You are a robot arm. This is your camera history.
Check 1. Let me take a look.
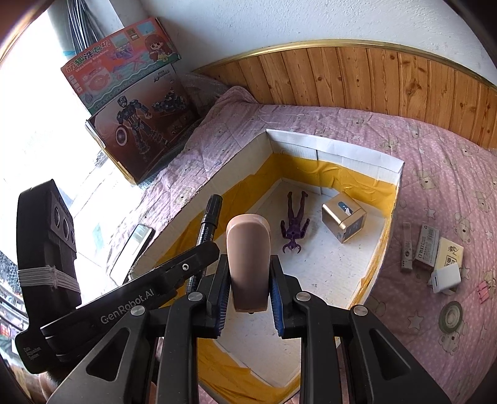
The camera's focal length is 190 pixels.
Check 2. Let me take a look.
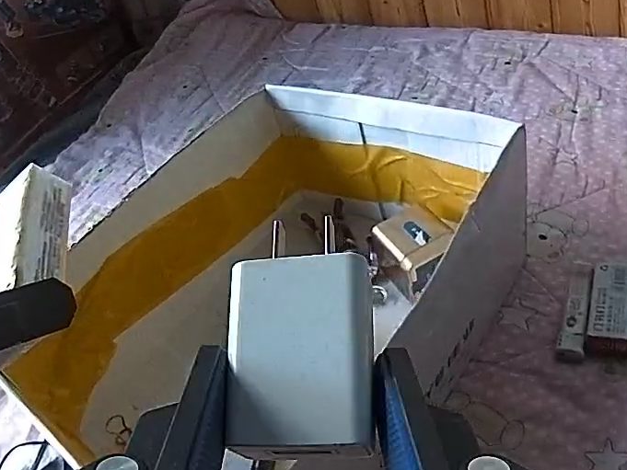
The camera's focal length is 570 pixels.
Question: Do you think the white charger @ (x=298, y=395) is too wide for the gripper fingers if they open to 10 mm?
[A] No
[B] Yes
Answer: B

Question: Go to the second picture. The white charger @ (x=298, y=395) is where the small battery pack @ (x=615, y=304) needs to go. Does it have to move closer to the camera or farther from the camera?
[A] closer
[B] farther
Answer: A

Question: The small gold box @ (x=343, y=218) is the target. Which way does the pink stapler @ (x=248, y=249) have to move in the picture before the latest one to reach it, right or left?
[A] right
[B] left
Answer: A

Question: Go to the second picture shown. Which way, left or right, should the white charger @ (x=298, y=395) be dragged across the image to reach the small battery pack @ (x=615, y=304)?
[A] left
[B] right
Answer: B

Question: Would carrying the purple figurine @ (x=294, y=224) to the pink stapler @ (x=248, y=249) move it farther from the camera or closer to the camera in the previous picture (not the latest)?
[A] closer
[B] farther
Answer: A

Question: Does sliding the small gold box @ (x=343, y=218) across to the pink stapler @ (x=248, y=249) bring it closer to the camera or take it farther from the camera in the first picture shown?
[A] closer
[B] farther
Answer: A

